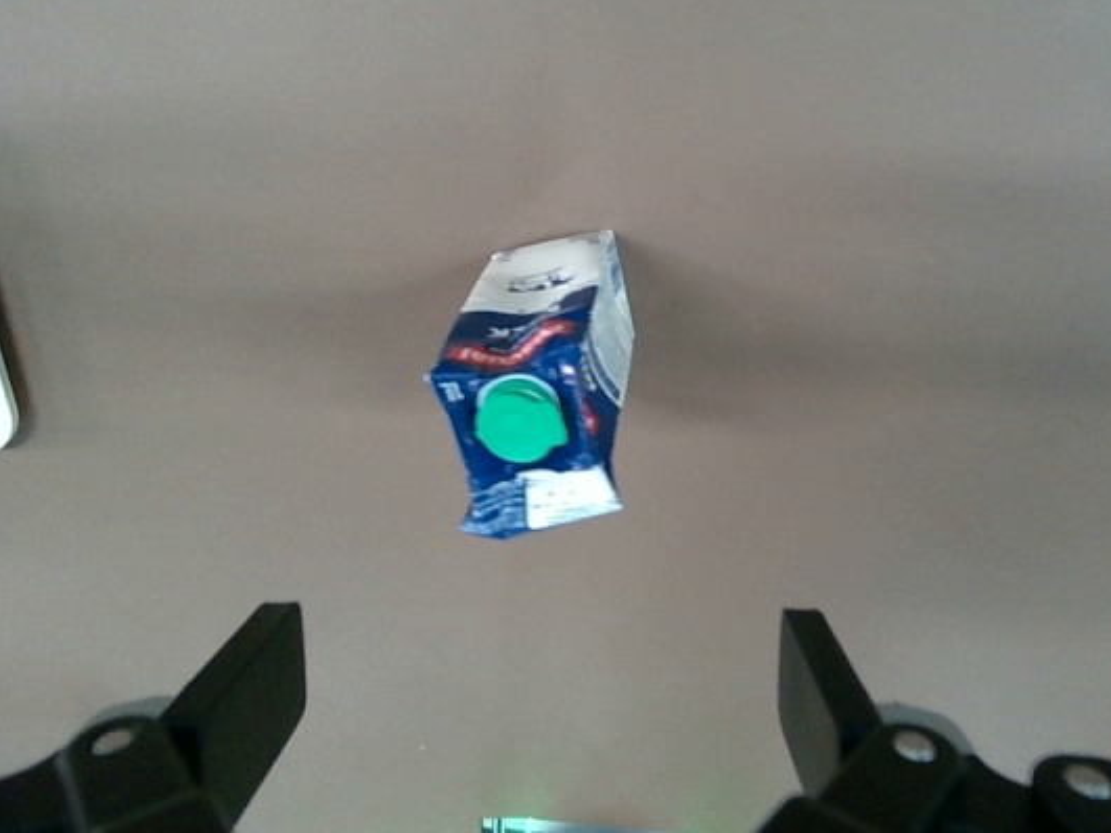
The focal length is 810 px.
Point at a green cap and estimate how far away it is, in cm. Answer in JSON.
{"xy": [522, 425], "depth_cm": 31.8}
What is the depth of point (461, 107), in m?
0.459
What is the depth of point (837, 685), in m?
0.120
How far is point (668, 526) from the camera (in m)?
0.553
